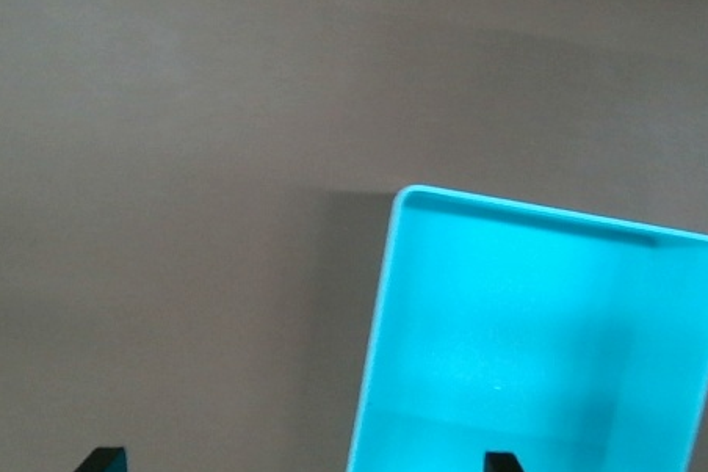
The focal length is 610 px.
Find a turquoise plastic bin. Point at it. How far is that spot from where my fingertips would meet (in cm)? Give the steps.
Where the fingertips would meet: at (311, 464), depth ≈ 16.4 cm
Turquoise plastic bin: at (552, 336), depth ≈ 52.3 cm
Forward = object depth - fingertip depth = 52.3 - 16.4 = 35.9 cm
Right of the fingertips ≈ 18.4 cm
Down from the fingertips ≈ 2.0 cm
Total distance = sqrt(forward^2 + right^2 + down^2) = sqrt(35.9^2 + 18.4^2 + 2.0^2) = 40.4 cm
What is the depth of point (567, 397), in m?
0.529
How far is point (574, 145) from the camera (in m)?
0.503
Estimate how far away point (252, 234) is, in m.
0.517
